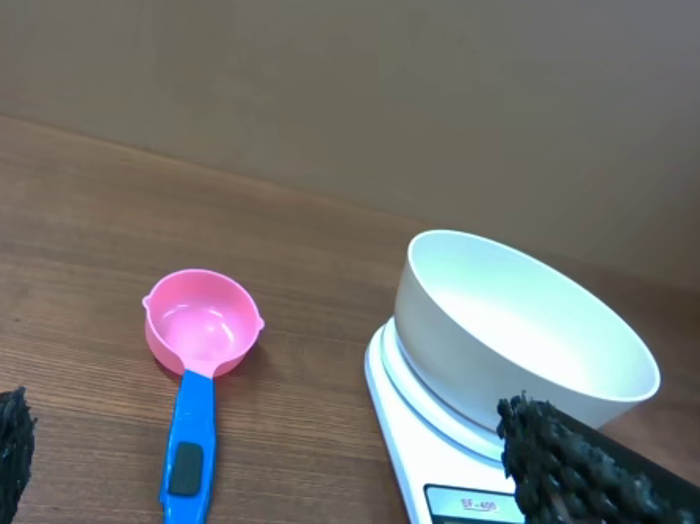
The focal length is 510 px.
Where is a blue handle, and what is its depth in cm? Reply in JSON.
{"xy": [190, 460], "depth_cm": 25.7}
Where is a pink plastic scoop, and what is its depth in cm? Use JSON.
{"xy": [204, 321], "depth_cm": 34.6}
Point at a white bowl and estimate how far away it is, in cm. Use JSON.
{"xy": [506, 330], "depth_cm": 39.2}
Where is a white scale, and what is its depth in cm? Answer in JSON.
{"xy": [458, 487], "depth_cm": 28.7}
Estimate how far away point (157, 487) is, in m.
0.256
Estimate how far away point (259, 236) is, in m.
0.507
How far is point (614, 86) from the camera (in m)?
0.606
